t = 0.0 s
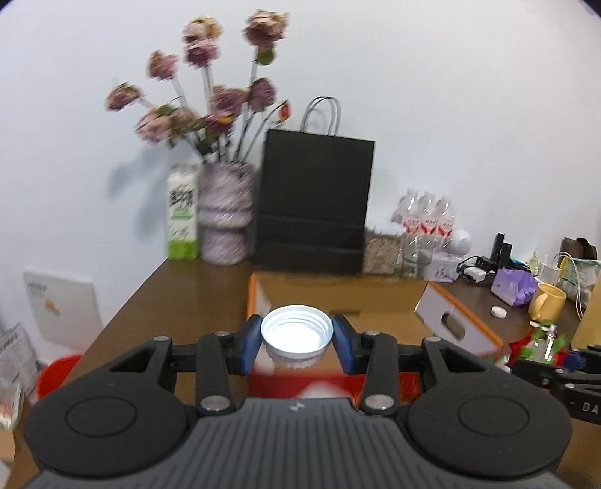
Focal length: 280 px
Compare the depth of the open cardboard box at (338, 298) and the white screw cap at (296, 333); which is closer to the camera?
The white screw cap.
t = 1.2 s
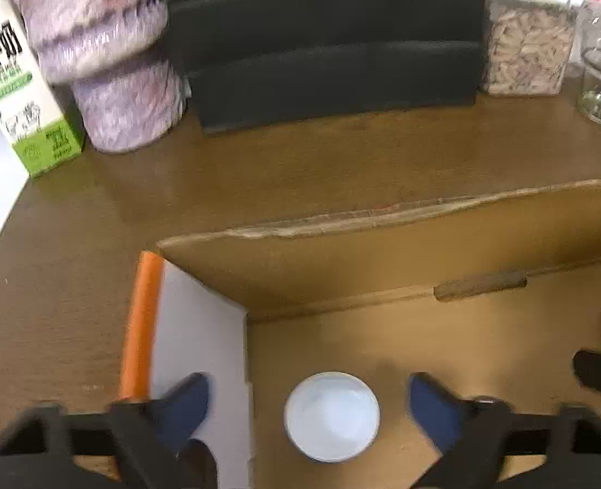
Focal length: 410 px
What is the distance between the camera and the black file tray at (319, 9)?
~0.286 meters.
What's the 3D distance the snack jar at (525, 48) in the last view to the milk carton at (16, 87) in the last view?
~0.486 meters.
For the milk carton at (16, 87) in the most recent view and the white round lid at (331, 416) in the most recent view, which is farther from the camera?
The milk carton.
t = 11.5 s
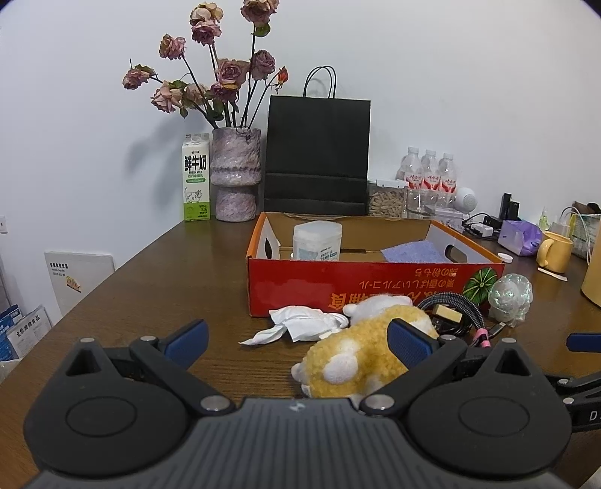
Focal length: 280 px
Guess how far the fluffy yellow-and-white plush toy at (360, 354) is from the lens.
~0.164 meters.
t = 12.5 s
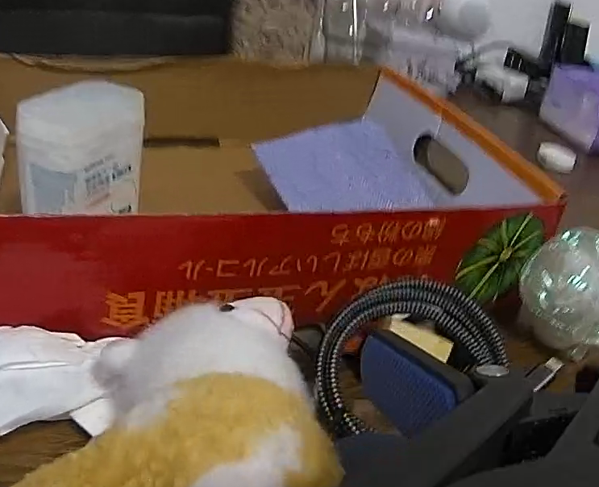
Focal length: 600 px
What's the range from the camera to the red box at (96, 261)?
~0.221 meters.
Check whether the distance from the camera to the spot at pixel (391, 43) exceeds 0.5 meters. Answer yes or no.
Yes.
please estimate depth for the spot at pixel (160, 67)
~0.412 meters.
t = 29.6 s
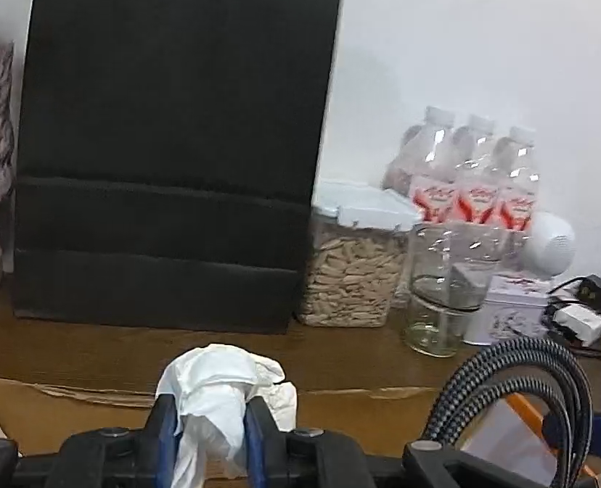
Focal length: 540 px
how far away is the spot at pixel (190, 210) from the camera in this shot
~0.448 meters.
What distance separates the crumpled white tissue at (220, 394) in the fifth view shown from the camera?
~0.135 meters.
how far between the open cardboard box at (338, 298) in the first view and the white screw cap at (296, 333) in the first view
~0.362 meters.
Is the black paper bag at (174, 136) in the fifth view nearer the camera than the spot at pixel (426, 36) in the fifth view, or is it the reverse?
The black paper bag at (174, 136) in the fifth view.
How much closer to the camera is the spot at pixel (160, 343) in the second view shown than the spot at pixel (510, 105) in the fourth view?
0.581 meters.
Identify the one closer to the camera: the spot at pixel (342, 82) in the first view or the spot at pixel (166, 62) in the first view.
The spot at pixel (166, 62) in the first view.
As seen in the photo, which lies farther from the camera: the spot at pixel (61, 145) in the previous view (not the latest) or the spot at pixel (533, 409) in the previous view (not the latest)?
The spot at pixel (61, 145) in the previous view (not the latest).
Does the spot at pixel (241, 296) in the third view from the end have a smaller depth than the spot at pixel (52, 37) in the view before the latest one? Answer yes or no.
Yes.
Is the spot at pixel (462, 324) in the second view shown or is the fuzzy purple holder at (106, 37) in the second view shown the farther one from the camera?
The fuzzy purple holder at (106, 37) in the second view shown.
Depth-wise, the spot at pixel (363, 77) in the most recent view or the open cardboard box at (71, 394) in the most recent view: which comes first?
The open cardboard box at (71, 394) in the most recent view.
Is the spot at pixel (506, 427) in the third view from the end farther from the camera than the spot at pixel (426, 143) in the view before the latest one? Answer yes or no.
No.
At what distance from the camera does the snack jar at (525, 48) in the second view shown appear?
~0.306 meters.
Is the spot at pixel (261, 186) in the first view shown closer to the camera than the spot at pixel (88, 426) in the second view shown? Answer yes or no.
No.
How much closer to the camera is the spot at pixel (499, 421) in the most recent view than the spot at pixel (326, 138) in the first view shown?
0.269 meters.
